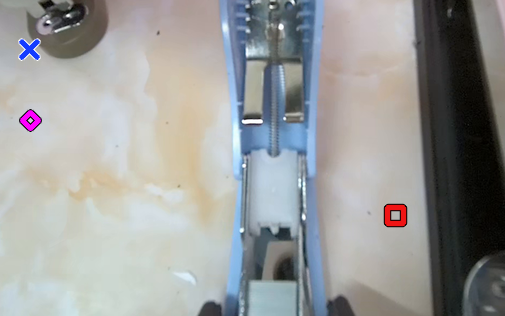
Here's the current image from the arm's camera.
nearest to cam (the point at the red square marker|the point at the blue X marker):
the point at the red square marker
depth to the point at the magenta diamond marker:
13.3 centimetres
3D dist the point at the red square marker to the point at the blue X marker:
14.5 centimetres
